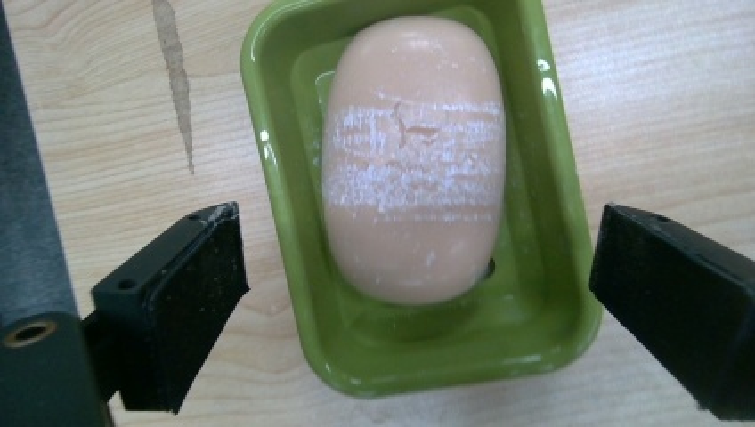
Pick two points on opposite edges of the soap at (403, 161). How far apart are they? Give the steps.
Real size ≈ 5.5 cm
Edges: (323, 161), (504, 161)
Size in the image = 504 - 323 = 181 px
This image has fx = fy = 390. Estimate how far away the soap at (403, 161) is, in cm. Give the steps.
Depth = focal length × real size / size in the image = 390 × 5.5 / 181 = 11.9 cm
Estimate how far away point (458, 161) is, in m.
0.111
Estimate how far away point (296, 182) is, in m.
0.131
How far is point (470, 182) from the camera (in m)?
0.112
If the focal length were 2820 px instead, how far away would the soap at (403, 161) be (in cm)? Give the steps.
Depth = focal length × real size / size in the image = 2820 × 5.5 / 181 = 85.7 cm
